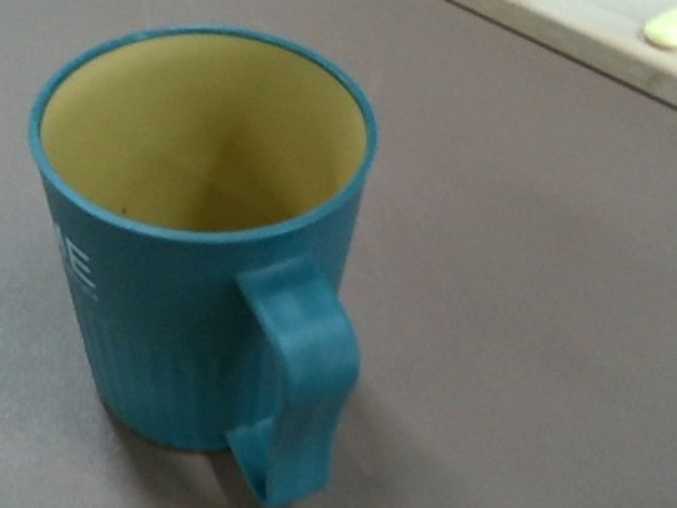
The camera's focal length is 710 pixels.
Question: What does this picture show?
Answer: It shows a teal mug with a yellow interior on a greyish-brown surface, with the edge of a pale flat object in the top right corner.

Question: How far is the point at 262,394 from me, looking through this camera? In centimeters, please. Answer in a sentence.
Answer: The depth is 18.5 cm.

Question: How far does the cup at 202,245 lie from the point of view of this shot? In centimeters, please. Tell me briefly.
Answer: Estimated at 13.8 cm.

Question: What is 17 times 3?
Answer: It is 51.

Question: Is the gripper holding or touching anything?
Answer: No gripper is visible in the photo, and nothing appears to be held.

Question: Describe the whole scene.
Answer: A blue-teal mug with a yellow inside stands on a plain greyish-brown surface, with its handle toward the camera. Part of some pale lettering shows on its left side. In the top right corner is the edge of a light-coloured flat object with a pale yellow-green item on it.

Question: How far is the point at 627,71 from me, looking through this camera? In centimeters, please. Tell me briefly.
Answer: Looks like 39.3 cm.

